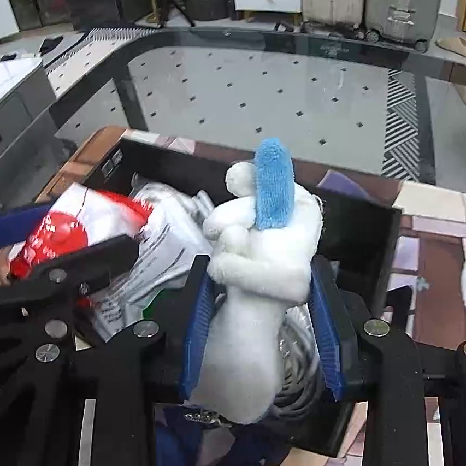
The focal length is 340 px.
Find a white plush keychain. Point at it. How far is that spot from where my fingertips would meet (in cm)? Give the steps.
Where the fingertips would meet: at (262, 275), depth ≈ 12.9 cm
White plush keychain: at (266, 233), depth ≈ 11.0 cm
Forward = object depth - fingertip depth = 11.0 - 12.9 = -1.9 cm
Right of the fingertips ≈ 0.1 cm
Down from the fingertips ≈ -2.0 cm
Total distance = sqrt(forward^2 + right^2 + down^2) = sqrt((-1.9)^2 + 0.1^2 + (-2.0)^2) = 2.8 cm
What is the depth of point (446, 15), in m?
1.570
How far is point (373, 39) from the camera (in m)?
1.408
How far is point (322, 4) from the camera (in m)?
1.386
